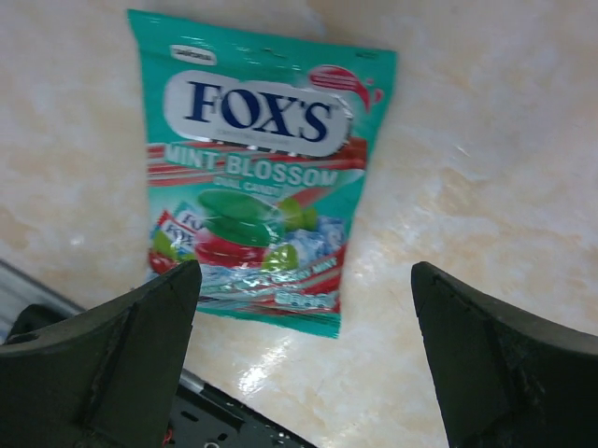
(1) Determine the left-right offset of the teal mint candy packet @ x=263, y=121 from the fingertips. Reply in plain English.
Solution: I'd say 23 millimetres to the left.
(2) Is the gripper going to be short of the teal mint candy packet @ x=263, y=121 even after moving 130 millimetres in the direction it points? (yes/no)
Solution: no
